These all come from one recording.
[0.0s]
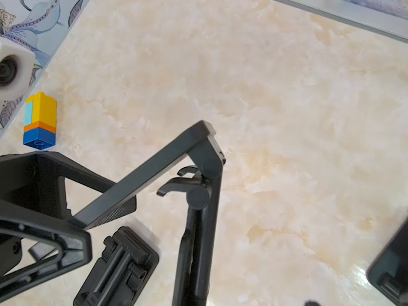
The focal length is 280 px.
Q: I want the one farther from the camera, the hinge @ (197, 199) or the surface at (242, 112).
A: It would be the surface at (242, 112).
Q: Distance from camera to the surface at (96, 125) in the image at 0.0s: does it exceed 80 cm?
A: No
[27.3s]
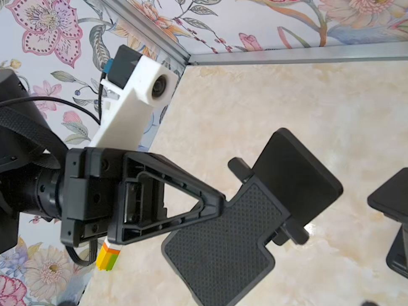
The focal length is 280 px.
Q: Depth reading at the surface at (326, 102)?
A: It's roughly 40.3 cm from the lens.
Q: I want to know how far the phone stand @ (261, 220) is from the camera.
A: Estimated at 18.5 cm.
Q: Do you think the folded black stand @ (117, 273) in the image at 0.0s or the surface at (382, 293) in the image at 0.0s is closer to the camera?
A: It's the surface at (382, 293) in the image at 0.0s.
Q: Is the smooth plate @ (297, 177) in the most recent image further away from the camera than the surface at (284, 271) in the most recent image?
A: No
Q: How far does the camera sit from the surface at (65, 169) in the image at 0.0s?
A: It's about 20.9 cm away.
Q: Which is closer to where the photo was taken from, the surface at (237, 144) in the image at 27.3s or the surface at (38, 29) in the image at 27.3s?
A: The surface at (237, 144) in the image at 27.3s is closest.
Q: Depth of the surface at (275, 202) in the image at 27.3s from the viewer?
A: 18.4 cm.
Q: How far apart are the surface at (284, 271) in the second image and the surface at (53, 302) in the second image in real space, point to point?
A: I get 68.6 cm.
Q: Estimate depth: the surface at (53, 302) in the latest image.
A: I'd say 76.3 cm.
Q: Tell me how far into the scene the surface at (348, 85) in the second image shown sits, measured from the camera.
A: Looks like 38.7 cm.
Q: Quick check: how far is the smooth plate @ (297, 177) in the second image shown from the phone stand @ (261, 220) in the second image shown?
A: Straight line: 6.0 cm.
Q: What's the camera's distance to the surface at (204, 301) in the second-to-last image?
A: Approximately 15.7 cm.
